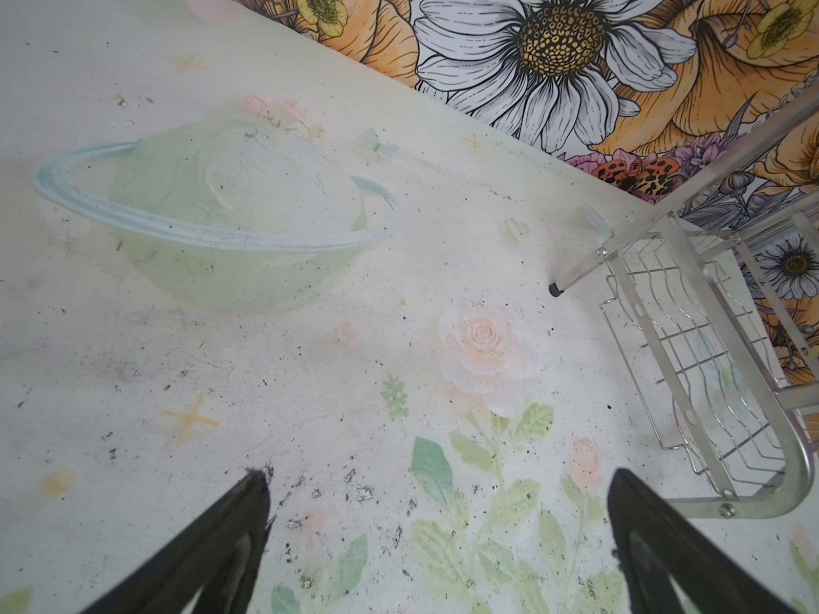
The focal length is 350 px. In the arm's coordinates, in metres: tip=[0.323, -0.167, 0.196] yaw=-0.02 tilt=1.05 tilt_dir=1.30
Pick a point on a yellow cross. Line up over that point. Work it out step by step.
Yellow cross: pixel (192, 416)
Going straight down, the gripper lands at: (330, 506)
Offset right in the image ≈ -0.096 m
Offset up in the image ≈ 0.048 m
Image right, in the arm's axes = (cos(yaw), sin(yaw)) = (cos(-0.02), sin(-0.02)) = (1.000, -0.020)
Image up, in the arm's axes = (-sin(yaw), cos(yaw)) = (0.020, 1.000)
Move = offset right × image right + offset up × image up = -0.096 × (1.000, -0.020) + 0.048 × (0.020, 1.000) = (-0.095, 0.050) m
New position = tip + move = (0.323, -0.167) + (-0.095, 0.050) = (0.228, -0.117) m
Distance to move = √((-0.095)² + 0.050²) = 0.107 m
Lined up before the move (within 0.02 m)? 0.107 ≥ 0.02, so no
